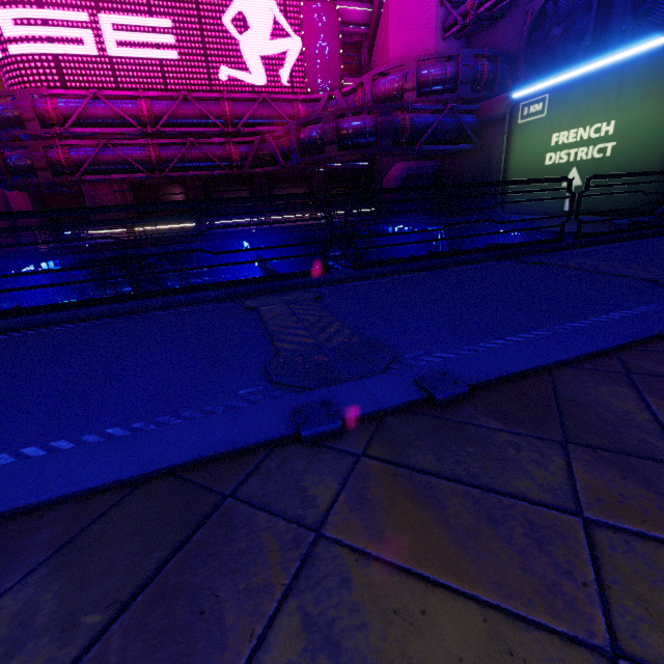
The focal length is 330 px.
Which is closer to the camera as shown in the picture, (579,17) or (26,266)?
(26,266)

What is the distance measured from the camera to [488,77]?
61.1ft

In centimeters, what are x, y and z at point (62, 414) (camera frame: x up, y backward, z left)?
(-58, -234, 190)

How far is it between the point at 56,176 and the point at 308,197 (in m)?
25.8

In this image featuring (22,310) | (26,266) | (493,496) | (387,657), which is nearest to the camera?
(387,657)

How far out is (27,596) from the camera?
3.64 ft

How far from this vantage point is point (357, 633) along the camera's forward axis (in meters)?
0.95

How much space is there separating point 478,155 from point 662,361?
71.0ft

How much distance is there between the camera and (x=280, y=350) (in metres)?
3.06

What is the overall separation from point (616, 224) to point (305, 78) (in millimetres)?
22310

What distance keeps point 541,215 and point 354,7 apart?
860 inches

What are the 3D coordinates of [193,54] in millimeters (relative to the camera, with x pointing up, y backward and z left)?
(18195, -21766, 9080)

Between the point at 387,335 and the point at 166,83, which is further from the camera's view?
the point at 166,83

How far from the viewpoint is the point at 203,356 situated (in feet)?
10.2

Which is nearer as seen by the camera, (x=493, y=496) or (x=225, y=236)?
(x=493, y=496)

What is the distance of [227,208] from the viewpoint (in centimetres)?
2683

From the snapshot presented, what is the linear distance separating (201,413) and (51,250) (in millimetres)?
20302

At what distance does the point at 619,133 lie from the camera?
12.5m

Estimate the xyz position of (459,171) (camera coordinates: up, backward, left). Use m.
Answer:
(10.43, -21.61, -8.27)

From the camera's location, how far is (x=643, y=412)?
1.77 metres

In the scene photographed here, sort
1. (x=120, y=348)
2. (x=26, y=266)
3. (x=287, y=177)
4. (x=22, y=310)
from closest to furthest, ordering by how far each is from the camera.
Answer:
1. (x=120, y=348)
2. (x=22, y=310)
3. (x=26, y=266)
4. (x=287, y=177)

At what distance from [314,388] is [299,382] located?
15cm

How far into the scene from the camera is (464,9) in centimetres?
2009
